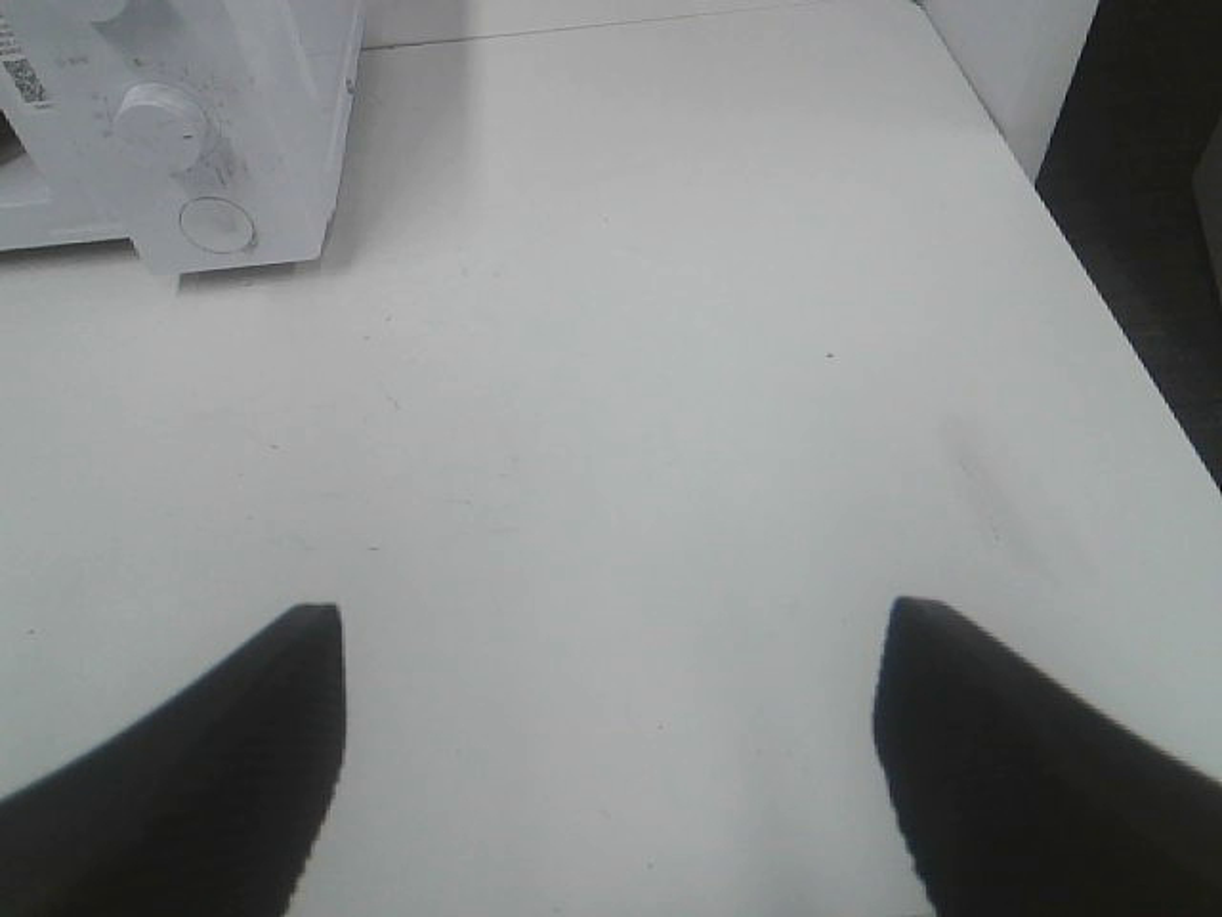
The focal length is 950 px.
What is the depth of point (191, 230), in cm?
49.4
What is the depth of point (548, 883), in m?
0.33
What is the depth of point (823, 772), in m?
0.35
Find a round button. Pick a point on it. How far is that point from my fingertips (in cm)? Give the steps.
Where the fingertips would meet: pixel (613, 669), depth ≈ 12.0 cm
Round button: pixel (214, 224), depth ≈ 49.3 cm
Forward = object depth - fingertip depth = 49.3 - 12.0 = 37.3 cm
Right of the fingertips ≈ -20.4 cm
Down from the fingertips ≈ -13.2 cm
Distance = √(forward² + right² + down²) = √(37.3² + (-20.4)² + (-13.2)²) = 44.5 cm
